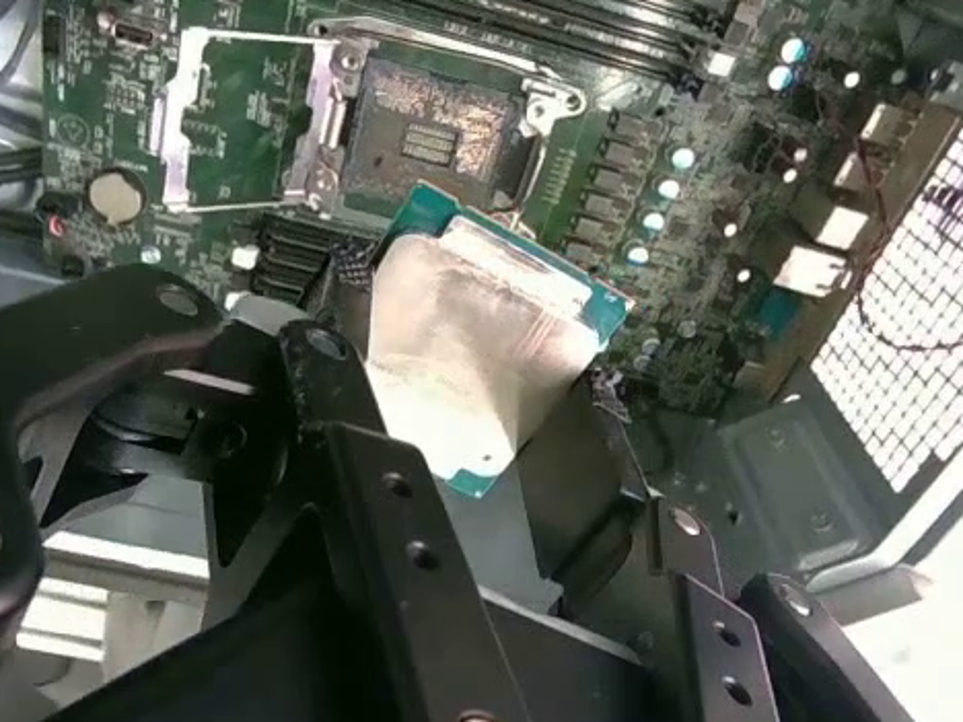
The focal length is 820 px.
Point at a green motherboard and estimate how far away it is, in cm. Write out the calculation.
Location: (628, 83)
Edge pixels: (46, 161), (834, 161)
Apparent size = 834 − 46 = 788 px
True size ≈ 30.0 cm
Depth = focal length × true size / apparent size = 820 × 30.0 / 788 = 31.2 cm
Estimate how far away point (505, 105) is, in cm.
29.6
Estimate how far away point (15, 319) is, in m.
0.085
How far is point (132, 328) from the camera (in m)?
0.093
